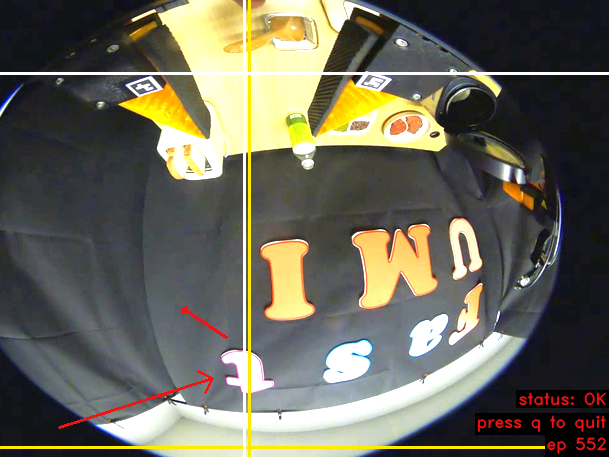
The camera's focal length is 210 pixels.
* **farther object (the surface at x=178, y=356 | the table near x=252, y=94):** the surface at x=178, y=356
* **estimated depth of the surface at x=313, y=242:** 65.9 cm
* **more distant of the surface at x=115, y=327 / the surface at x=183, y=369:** the surface at x=183, y=369
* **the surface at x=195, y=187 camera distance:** 64.8 cm
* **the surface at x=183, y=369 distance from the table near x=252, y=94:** 111.0 cm
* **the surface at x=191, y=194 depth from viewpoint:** 64.1 cm
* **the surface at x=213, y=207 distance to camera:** 64.3 cm
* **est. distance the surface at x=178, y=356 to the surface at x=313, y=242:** 74.2 cm
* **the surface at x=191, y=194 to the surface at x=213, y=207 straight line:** 11.0 cm
